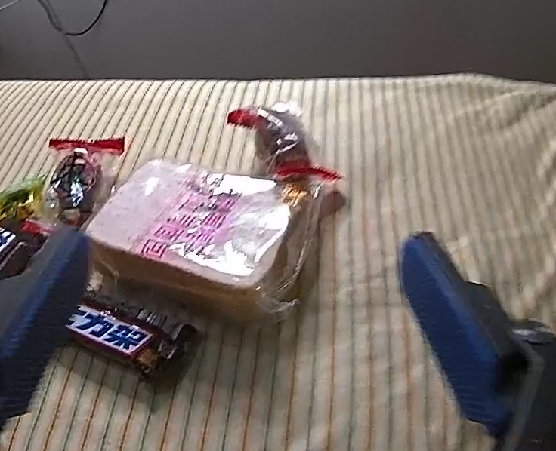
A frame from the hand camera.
The spot at (462, 13) lies at roughly 65.9 centimetres from the camera.
The z-distance from the camera to the spot at (471, 319) is 8.1 centimetres.
In the depth comparison of the spot at (542, 78) and the spot at (93, 367), the closer one is the spot at (93, 367).
The depth of the spot at (384, 269) is 26.4 centimetres.
The photo places the spot at (96, 174) at a depth of 28.6 centimetres.
The camera is separated from the spot at (23, 208) by 28.6 centimetres.
Straight-line distance, the spot at (471, 319) to the spot at (542, 78): 85.9 centimetres.
